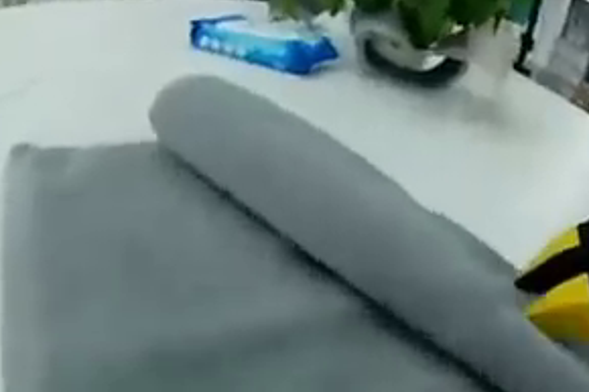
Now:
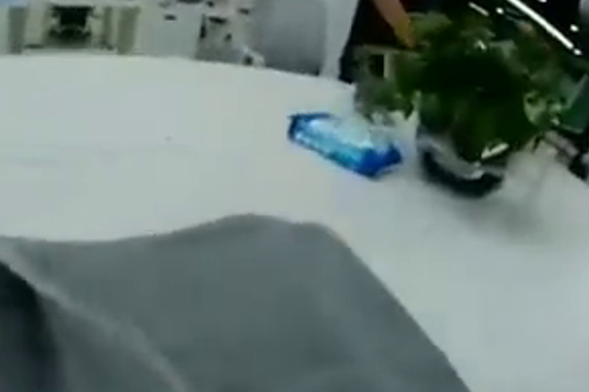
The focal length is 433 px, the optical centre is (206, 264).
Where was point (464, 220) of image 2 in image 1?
[424, 116]
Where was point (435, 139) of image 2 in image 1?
[377, 21]
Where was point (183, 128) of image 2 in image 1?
[57, 56]
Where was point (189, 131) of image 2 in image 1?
[64, 56]
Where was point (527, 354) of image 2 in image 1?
hidden
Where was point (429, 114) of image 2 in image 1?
out of view
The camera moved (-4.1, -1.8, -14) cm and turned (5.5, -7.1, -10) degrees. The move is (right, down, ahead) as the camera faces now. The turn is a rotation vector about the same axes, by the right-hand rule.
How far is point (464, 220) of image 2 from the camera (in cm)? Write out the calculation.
In image 1: (424, 116)
Lens distortion: too large to triangulate
Estimated depth ~ 54.7 cm
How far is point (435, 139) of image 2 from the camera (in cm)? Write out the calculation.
In image 1: (377, 21)
Lens distortion: too large to triangulate
Estimated depth ~ 57.5 cm
